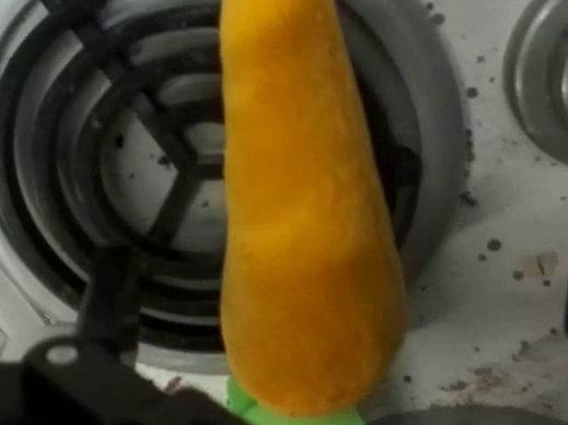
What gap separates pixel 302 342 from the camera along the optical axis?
0.580 ft

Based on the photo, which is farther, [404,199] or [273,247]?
[404,199]

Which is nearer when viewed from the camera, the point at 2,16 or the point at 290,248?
the point at 290,248

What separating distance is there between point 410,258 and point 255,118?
0.07 meters

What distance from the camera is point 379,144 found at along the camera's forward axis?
200 mm

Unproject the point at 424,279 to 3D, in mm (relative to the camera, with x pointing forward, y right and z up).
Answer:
(228, 38, -18)

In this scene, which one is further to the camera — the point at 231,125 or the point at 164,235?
the point at 164,235

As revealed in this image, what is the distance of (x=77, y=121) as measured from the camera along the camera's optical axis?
0.21m

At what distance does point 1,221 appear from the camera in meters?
0.22

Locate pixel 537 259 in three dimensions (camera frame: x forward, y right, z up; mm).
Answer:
(221, 67, -12)

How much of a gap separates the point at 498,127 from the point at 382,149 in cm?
3.0

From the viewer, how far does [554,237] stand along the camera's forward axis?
21.7 cm

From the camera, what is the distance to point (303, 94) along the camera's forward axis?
166 millimetres

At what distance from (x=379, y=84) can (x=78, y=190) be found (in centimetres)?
8.4

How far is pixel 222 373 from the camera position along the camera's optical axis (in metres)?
0.24

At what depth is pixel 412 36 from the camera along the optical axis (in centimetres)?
18.9

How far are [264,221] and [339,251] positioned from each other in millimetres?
17
